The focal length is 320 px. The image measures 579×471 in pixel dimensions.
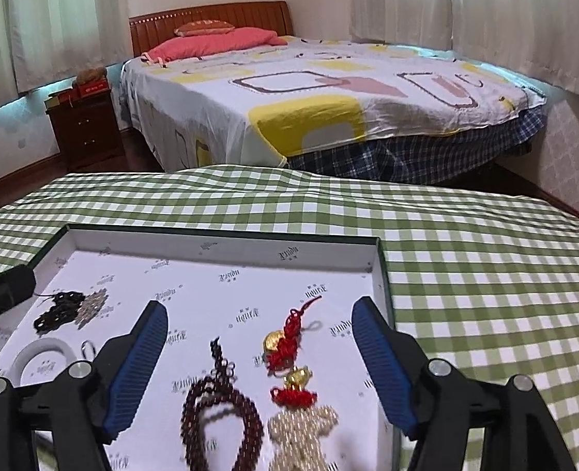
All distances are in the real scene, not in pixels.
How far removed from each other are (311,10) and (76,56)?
6.147ft

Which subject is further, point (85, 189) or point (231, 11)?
point (231, 11)

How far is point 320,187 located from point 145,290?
0.886 ft

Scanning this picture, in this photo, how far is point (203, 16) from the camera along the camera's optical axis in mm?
1995

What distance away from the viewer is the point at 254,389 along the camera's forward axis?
19.2 centimetres

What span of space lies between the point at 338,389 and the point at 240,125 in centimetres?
40.7

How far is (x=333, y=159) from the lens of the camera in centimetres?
55.3

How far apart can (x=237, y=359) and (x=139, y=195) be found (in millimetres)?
290

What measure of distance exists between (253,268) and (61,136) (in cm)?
206.9

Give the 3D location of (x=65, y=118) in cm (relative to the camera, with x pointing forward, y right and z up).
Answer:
(156.1, -142.2, 75.0)

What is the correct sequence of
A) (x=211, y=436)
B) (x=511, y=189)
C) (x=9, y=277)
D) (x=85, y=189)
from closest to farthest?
(x=9, y=277)
(x=211, y=436)
(x=85, y=189)
(x=511, y=189)

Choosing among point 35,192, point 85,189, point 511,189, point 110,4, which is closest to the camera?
point 85,189

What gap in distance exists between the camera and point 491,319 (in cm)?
22.4

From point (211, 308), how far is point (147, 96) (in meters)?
1.177

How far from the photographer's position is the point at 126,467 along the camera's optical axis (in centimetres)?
13.8

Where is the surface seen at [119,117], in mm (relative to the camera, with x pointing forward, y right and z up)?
(1966, -1231, 869)

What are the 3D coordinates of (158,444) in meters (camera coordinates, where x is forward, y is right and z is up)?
(0.155, -0.078, -0.133)

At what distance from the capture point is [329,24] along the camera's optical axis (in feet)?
6.699

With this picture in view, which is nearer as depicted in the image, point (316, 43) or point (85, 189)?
point (85, 189)

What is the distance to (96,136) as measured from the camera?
1.754 m

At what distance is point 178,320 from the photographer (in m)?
0.237

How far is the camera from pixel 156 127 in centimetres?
108.1

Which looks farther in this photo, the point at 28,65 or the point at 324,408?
the point at 28,65
